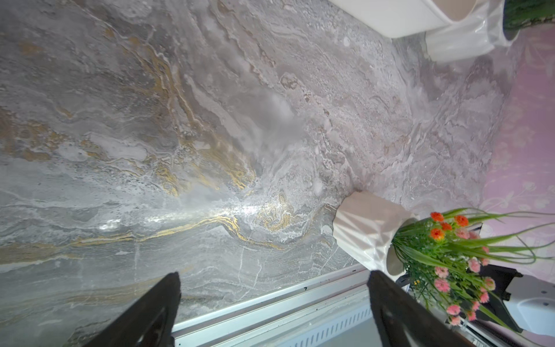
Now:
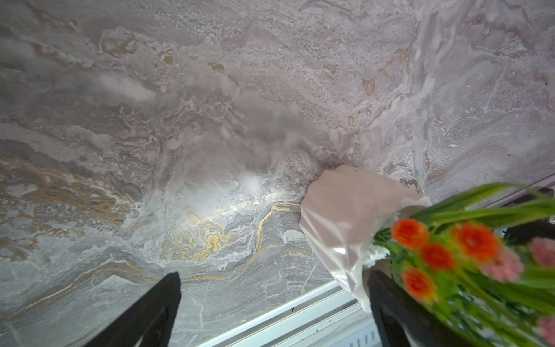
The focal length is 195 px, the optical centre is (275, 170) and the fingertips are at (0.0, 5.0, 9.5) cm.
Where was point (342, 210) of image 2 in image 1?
[375, 214]
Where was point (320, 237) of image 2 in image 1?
[358, 229]
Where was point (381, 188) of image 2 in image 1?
[397, 207]
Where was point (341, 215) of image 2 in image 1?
[375, 217]
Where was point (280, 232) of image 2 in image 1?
[321, 225]
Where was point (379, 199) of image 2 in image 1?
[397, 211]
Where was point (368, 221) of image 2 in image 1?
[396, 221]
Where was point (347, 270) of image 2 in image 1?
[379, 247]
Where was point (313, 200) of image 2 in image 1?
[351, 207]
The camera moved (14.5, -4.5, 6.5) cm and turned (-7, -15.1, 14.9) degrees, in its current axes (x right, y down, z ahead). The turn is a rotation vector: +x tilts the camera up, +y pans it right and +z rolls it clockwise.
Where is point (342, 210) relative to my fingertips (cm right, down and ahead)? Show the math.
In image 1: (375, 214)
Lens distortion: small
Corrected for the turn = (375, 214) rotated by (7, 15.1, -14.9) degrees = (457, 156)
Parallax in x = 457 - 342 = 115 px
Pixels from centre = 457 - 275 = 182 px
Depth = (focal length * move right - pixels from centre * move ahead) / parallax = (195 * 14.5 - 182 * 6.5) / 115 = (2827.5 - 1183) / 115 = 1644.5 / 115 = 14.3 cm
Right of the camera ≈ 4.9 cm
Down from the camera ≈ 2.7 cm
Offset = (right, down, depth) - fingertips = (4.9, 2.7, 14.3) - (0.0, 5.0, 9.5) = (4.9, -2.3, 4.8) cm
If I closed now, would that point be between the fingertips? no
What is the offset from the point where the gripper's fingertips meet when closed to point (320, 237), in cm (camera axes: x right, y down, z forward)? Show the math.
In image 1: (358, 229)
Lens distortion: small
Corrected for the turn = (358, 229) rotated by (7, 15.1, -14.9) degrees = (437, 178)
Parallax in x = 437 - 320 = 117 px
Pixels from centre = 437 - 275 = 162 px
Depth = (focal length * move right - pixels from centre * move ahead) / parallax = (195 * 14.5 - 162 * 6.5) / 117 = (2827.5 - 1053) / 117 = 1774.5 / 117 = 15.2 cm
Right of the camera ≈ 3.5 cm
Down from the camera ≈ 4.9 cm
Offset = (right, down, depth) - fingertips = (3.5, 4.9, 15.2) - (0.0, 5.0, 9.5) = (3.5, -0.1, 5.7) cm
If I closed now, would that point be between the fingertips? no
